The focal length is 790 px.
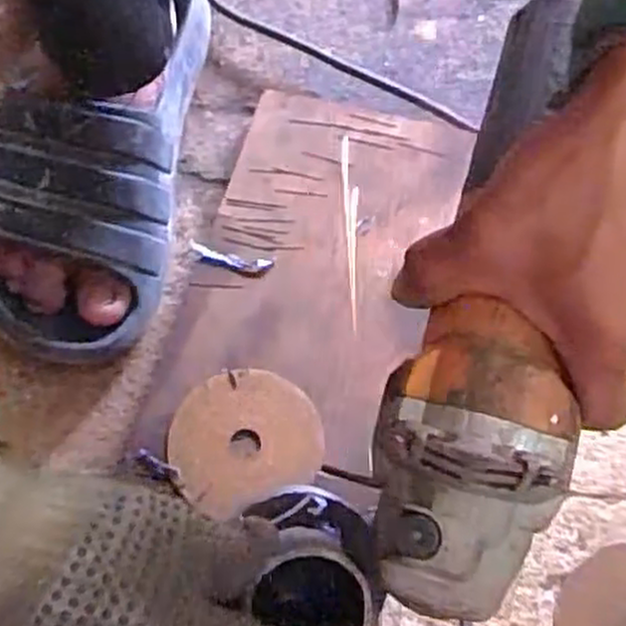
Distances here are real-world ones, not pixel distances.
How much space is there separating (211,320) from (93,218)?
8.5cm

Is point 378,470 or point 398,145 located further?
point 398,145

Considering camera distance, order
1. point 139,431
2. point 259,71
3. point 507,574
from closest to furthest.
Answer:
point 507,574 < point 139,431 < point 259,71

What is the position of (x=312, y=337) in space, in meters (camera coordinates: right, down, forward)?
(-0.001, 0.014, 0.436)

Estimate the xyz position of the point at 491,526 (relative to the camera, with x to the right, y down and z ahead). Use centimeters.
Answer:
(6.6, 8.0, 29.6)

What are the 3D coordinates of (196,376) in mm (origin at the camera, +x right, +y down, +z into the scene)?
(-63, 34, 424)

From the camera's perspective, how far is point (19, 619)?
0.222 m

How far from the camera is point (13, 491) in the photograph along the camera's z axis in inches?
9.17

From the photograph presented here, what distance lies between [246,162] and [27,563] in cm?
30.4

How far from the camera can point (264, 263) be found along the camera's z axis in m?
0.451

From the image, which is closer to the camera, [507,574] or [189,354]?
[507,574]

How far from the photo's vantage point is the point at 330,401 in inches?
16.50

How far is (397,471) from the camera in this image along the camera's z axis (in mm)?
307

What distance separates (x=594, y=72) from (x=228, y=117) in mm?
288

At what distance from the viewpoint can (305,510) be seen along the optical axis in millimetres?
353

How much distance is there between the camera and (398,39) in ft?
1.759

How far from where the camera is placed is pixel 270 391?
419 millimetres

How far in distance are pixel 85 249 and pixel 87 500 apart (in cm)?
20.7

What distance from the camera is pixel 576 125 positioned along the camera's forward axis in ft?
0.873

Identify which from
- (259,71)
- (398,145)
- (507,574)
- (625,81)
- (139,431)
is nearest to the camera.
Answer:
(625,81)

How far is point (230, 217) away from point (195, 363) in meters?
0.091

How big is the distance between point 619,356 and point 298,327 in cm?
19.4

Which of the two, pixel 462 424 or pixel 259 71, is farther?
pixel 259 71
